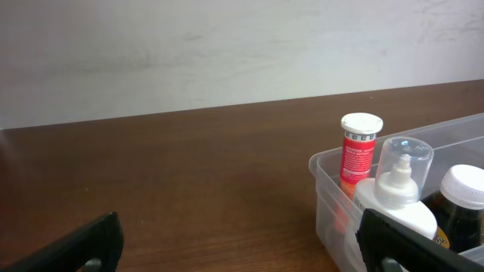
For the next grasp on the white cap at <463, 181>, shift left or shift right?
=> Right, judging by the image.
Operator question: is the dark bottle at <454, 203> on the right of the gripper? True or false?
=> true
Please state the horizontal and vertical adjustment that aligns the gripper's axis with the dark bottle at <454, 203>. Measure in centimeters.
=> Shift 16 centimeters to the right and 6 centimeters down.
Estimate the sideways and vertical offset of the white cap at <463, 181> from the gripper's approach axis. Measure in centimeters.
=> The alignment correction needed for the white cap at <463, 181> in the gripper's own frame is 17 centimeters to the right and 4 centimeters down.
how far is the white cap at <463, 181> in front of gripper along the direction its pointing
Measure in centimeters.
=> About 8 centimeters, forward only.
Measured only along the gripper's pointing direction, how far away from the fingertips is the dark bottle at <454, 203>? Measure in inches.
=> 3 inches in the pointing direction.
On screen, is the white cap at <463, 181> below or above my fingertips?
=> In the photo, the white cap at <463, 181> is above the fingertips.
